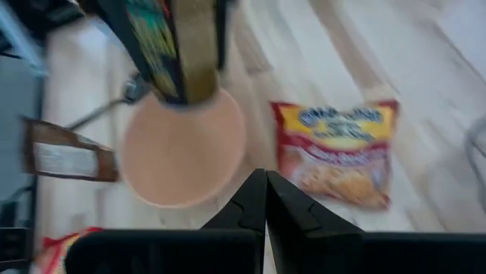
the noodle packet near (x=332, y=143) width (real) (mm)	116
